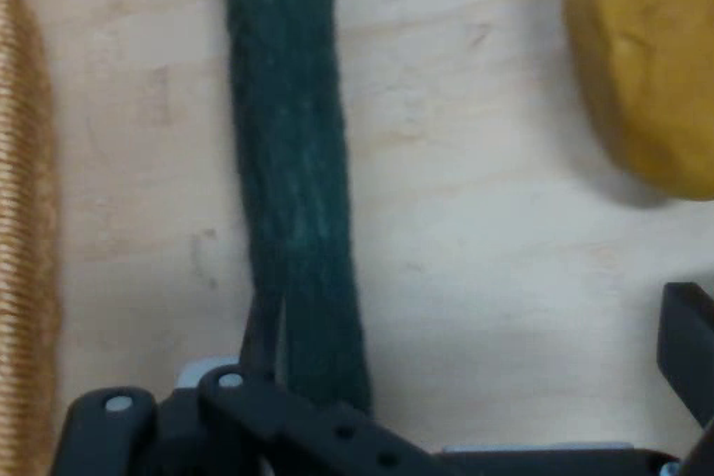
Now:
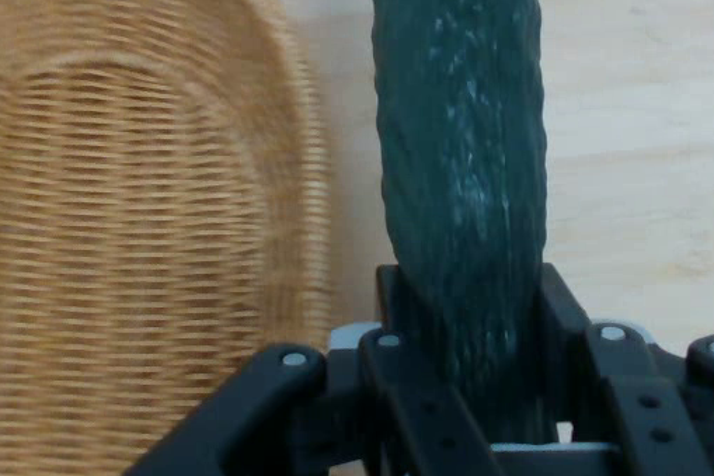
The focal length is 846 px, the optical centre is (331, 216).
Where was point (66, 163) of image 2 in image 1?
out of view
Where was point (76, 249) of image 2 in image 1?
out of view
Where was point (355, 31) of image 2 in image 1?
out of view
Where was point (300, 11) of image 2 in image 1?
out of view
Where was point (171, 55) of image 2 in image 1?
out of view
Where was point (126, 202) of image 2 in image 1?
out of view
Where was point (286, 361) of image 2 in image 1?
on the gripper
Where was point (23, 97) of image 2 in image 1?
out of view
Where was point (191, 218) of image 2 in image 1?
out of view
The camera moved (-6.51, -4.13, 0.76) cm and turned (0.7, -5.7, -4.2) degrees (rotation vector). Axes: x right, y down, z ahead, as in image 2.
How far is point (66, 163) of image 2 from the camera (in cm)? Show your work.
Match in image 1: out of view, so can't triangulate
Estimated depth ≈ 35.6 cm
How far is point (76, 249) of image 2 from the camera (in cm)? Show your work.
Match in image 1: out of view, so can't triangulate
Estimated depth ≈ 34.8 cm
